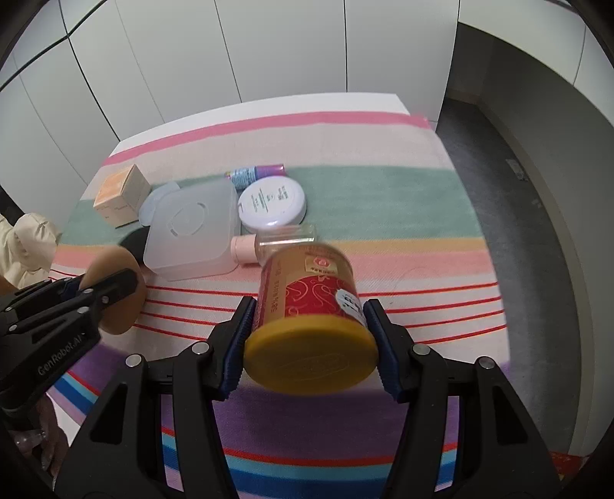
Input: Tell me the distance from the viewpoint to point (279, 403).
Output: ~12.3 cm
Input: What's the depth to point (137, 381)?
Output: ~5.1 cm
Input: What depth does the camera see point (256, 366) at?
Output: ~8.1 cm
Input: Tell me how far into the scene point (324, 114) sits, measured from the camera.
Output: ~27.9 cm
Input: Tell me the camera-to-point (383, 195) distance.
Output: ~19.9 cm
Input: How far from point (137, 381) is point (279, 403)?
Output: ~10.0 cm
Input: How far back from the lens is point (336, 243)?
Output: ~17.9 cm
